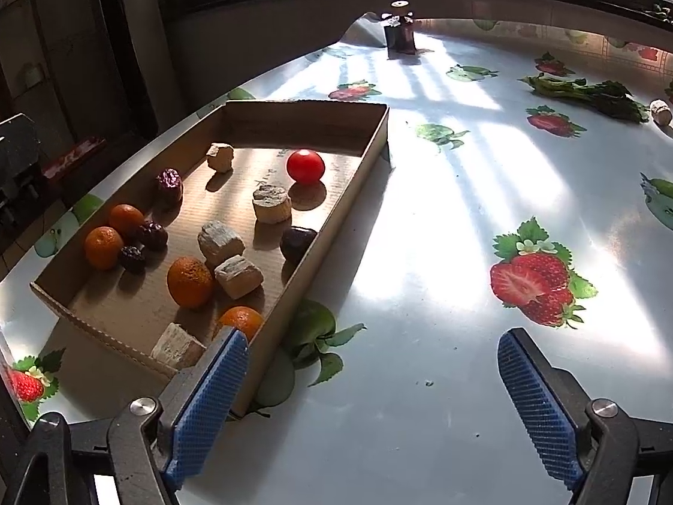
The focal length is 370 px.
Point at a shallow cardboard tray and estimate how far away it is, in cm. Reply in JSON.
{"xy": [126, 310], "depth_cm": 21.5}
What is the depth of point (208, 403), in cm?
7.7
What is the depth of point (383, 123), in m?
0.324
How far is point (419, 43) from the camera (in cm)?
67.1
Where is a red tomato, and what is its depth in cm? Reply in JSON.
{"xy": [305, 167], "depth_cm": 29.3}
